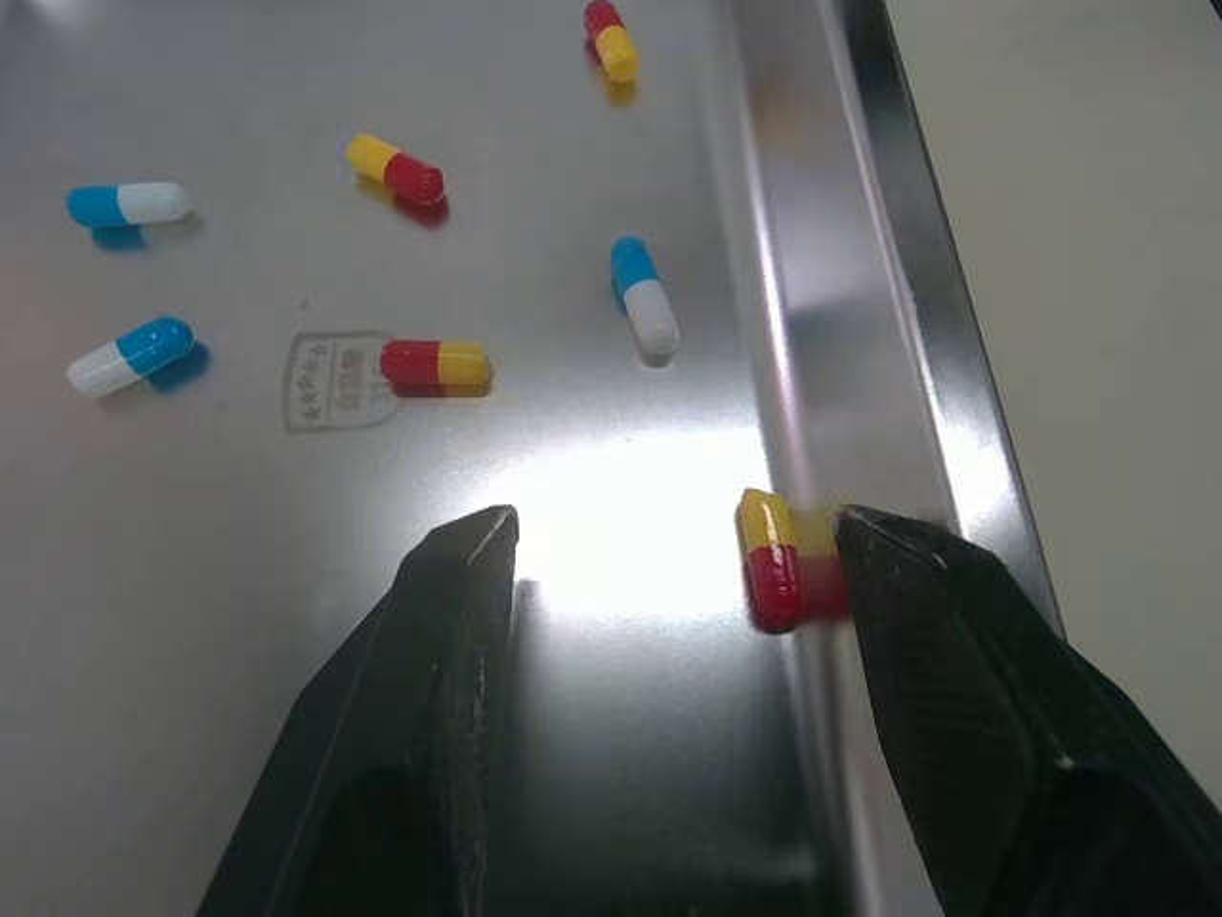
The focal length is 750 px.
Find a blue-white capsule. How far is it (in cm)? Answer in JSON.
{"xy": [159, 342], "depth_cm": 12.9}
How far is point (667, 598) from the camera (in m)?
0.119
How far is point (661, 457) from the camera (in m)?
0.129
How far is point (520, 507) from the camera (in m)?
0.126
